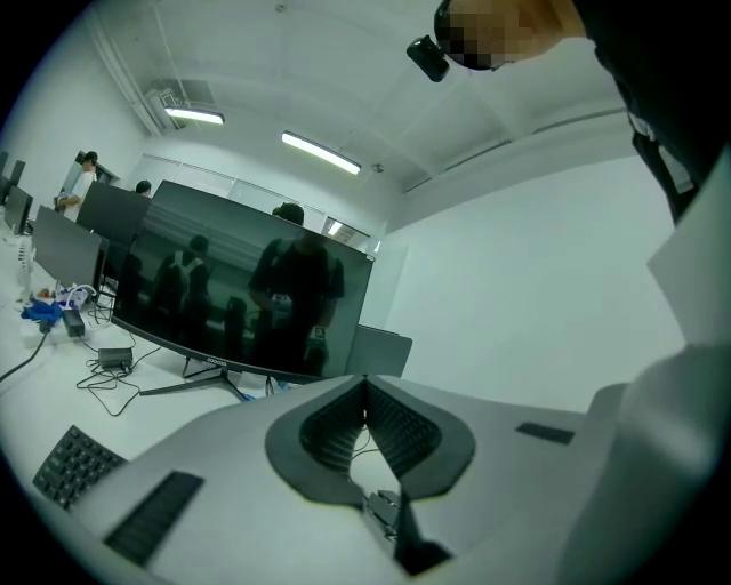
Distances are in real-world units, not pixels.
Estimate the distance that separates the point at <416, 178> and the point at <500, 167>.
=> 1.66 metres.
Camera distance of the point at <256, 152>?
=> 2.08 metres.
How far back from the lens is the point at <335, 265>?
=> 0.42 metres.
